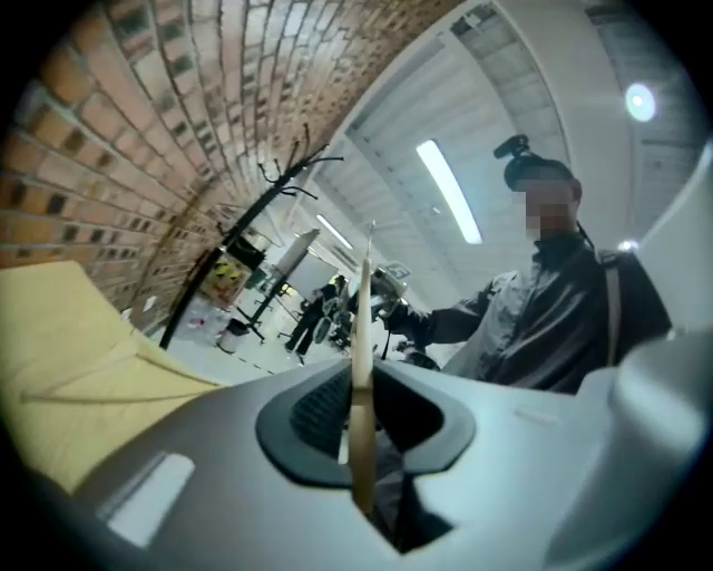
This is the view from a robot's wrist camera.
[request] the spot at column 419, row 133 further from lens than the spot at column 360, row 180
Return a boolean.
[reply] False
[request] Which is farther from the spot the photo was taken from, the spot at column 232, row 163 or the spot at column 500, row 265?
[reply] The spot at column 500, row 265.
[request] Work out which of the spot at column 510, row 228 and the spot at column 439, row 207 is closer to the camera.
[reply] The spot at column 510, row 228.
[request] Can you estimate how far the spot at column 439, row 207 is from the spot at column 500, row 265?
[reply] About 1.33 meters.
